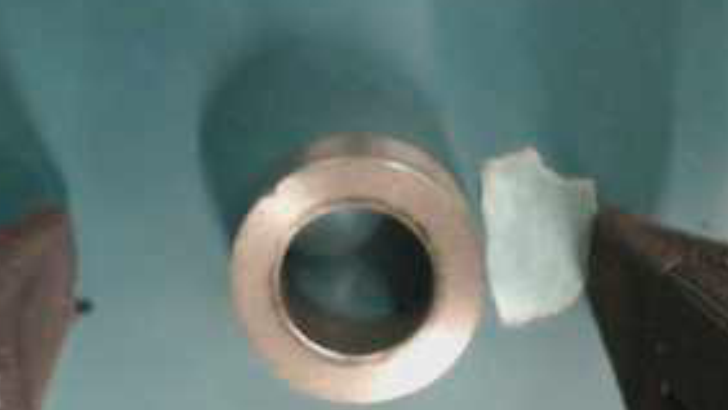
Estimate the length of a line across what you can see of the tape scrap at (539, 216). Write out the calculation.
True size ≈ 1.8 cm
Edges: (533, 147), (550, 316)
Size in the image = √((550 - 533)² + (316 - 147)²) = 170 px
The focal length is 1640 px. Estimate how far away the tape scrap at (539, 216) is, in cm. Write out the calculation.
Depth = focal length · true size / size in the image = 1640 · 1.8 / 170 = 17.4 cm
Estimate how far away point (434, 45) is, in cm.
15.9
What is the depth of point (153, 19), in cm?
15.9
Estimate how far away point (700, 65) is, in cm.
16.0
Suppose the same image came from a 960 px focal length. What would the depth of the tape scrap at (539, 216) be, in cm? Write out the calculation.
Depth = focal length · true size / size in the image = 960 · 1.8 / 170 = 10.2 cm
